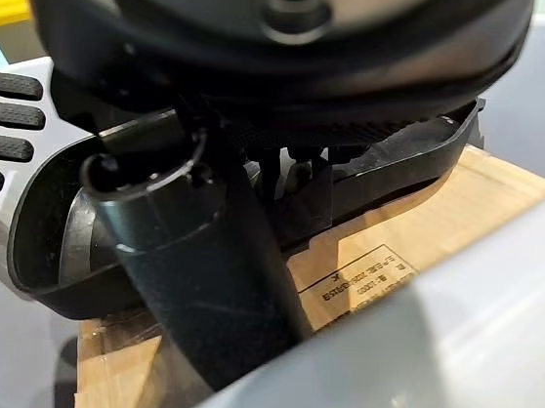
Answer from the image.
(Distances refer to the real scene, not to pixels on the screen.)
Please compute the straight-line distance between pixel (518,224) and pixel (163,273). Reply in plain English. It's about 0.113 m.
For pixel (503,251) and pixel (163,273), which is farther from the camera? Reply in plain English. Pixel (503,251) is the farther one.
What's nearer the camera in this picture, pixel (112,146) or pixel (64,159)? Reply in plain English. Pretty sure it's pixel (112,146).
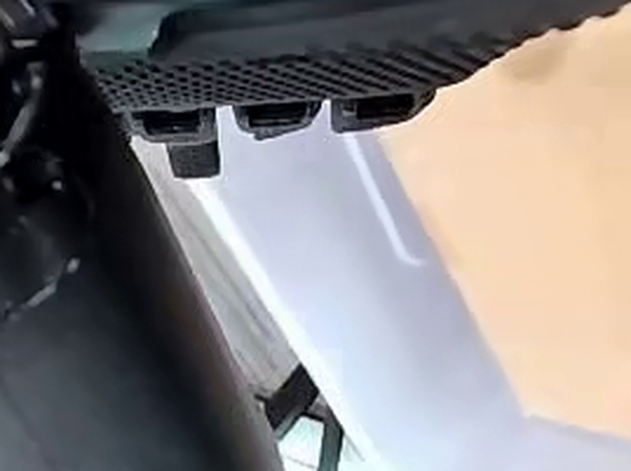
Please compute the straight-line distance between pixel (59,287) and pixel (200,453). Reply in plain English. It's about 0.023 m.
For pixel (458,10) and pixel (575,108), which is farther from the camera? Reply in plain English. Pixel (575,108) is the farther one.
What's nearer the camera in this picture, pixel (589,280) or pixel (496,29)? Reply in plain English. Pretty sure it's pixel (496,29).
